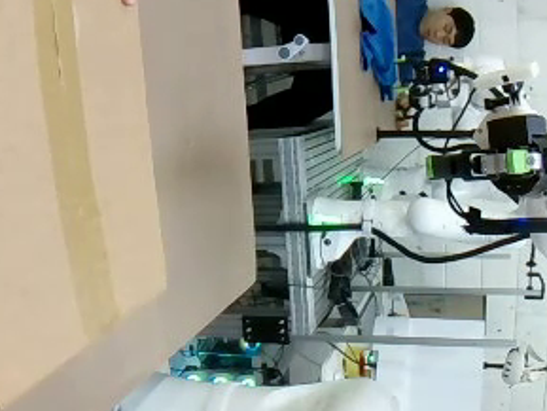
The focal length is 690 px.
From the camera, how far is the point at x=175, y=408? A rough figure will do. I'd estimate 92 cm.
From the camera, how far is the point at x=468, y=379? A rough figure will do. I'd estimate 199 cm.
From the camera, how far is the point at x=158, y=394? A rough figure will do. I'd estimate 94 cm.
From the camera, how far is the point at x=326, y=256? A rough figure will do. I'd estimate 201 cm.
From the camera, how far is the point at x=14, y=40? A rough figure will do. I'd estimate 42 cm.
